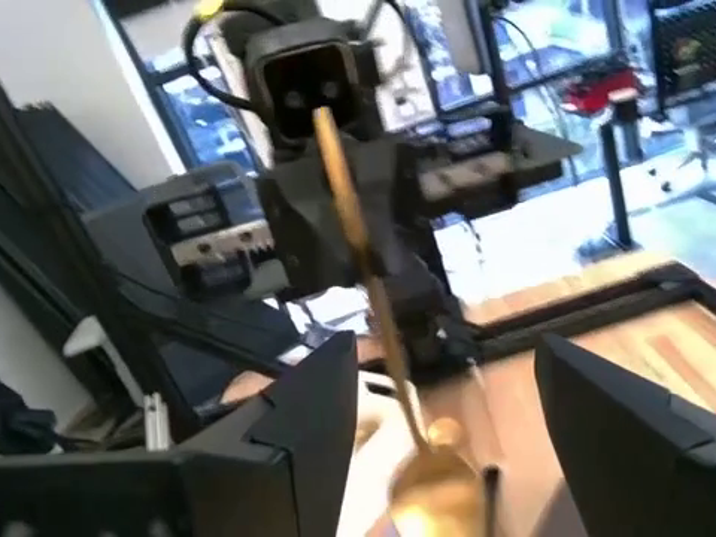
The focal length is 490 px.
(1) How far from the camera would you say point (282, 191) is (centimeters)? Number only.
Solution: 21.8
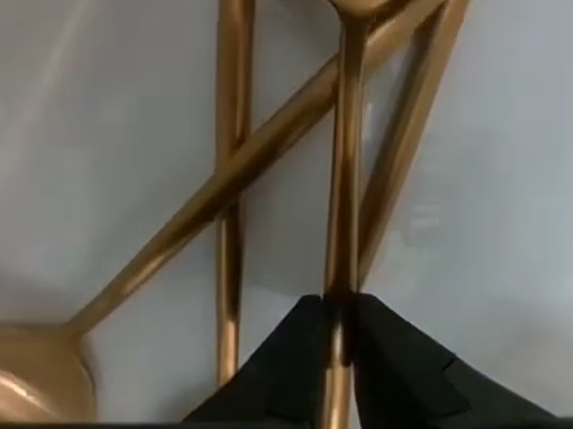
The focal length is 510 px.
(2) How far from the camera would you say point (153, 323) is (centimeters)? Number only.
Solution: 12.4
